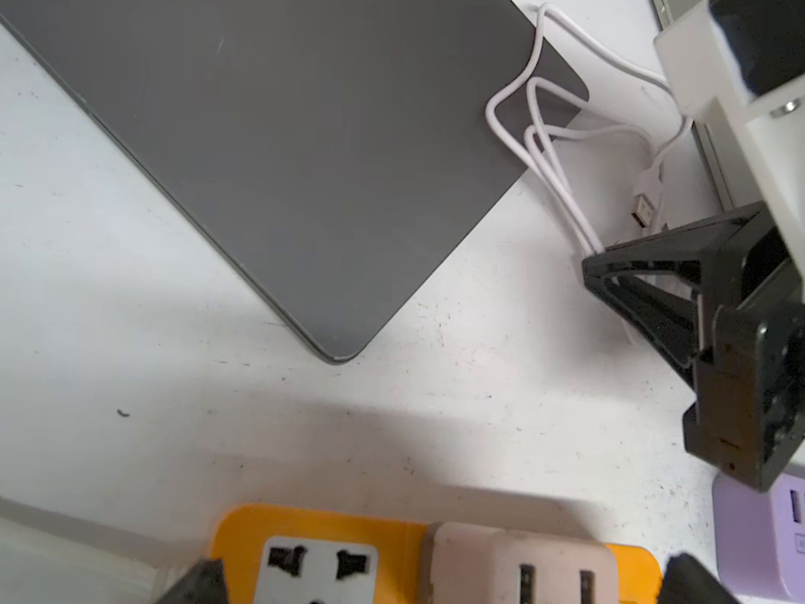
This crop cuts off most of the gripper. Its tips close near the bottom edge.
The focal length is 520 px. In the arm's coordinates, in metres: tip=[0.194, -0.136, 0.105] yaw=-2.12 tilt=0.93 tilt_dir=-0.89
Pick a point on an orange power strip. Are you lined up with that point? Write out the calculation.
Orange power strip: at (318, 530)
Where the gripper would land, going straight down: (344, 555)
Gap right in the image ≈ -0.008 m
Gap up in the image ≈ 0.007 m
Image right, in the arm's axes = (cos(yaw), sin(yaw)) = (cos(-2.12), sin(-2.12)) = (-0.522, -0.853)
Image up, in the arm's axes = (-sin(yaw), cos(yaw)) = (0.853, -0.522)
Move = gap right × image right + gap up × image up = -0.008 × (-0.522, -0.853) + 0.007 × (0.853, -0.522) = (0.010, 0.003) m
Goal = tip + move = (0.194, -0.136) + (0.010, 0.003) = (0.204, -0.133) m
Distance to move = √(0.010² + 0.003²) = 0.010 m
Lined up (within 0.02 m)? 0.010 < 0.02, so yes
